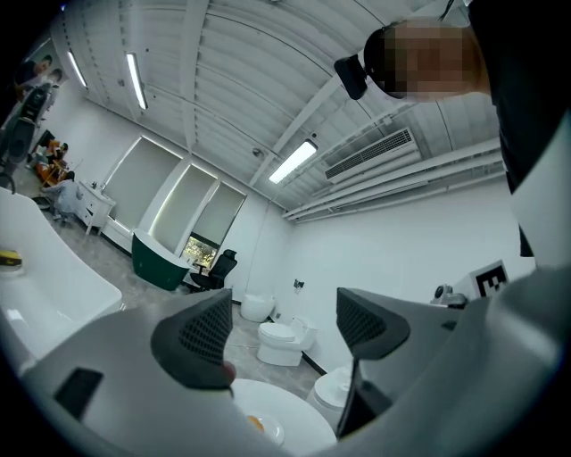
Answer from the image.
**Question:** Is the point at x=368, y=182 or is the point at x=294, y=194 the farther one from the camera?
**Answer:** point at x=294, y=194

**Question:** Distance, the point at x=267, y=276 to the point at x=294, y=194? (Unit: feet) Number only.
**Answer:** 6.8

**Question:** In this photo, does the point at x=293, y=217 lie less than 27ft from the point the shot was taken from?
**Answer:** yes

